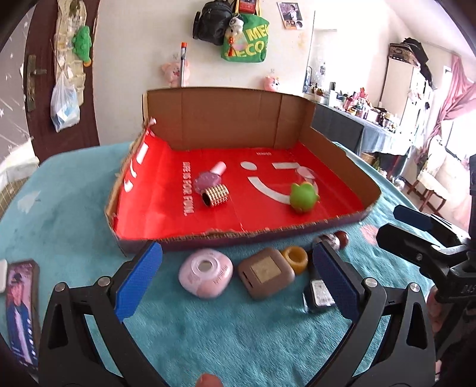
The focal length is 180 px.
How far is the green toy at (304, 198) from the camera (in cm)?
26.4
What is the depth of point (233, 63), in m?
1.150
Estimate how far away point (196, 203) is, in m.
0.257
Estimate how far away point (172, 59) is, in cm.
100.8
